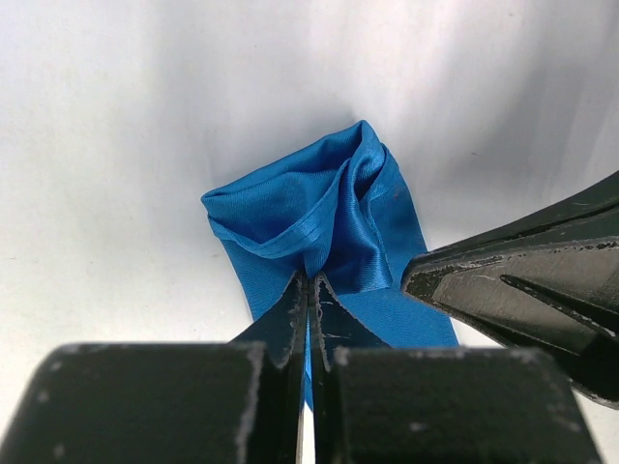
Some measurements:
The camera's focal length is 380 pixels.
what is distance between the cloth near column 329, row 214 and the spot at pixel column 569, row 314
A rough figure will do. 3 inches
How far does the spot at pixel column 220, row 221 sit from the spot at pixel column 84, row 311? A rough figure will do. 3 inches
Between the spot at pixel column 459, row 422 and the spot at pixel column 494, row 313, how much farther out is the latter? A rough figure will do. 4 inches
Tell me the distance between the camera and the cloth near column 329, row 214. A rough figure will do. 5 inches
From where this photo was taken, how far away is the spot at pixel column 74, row 243? A rough figure will do. 6 inches
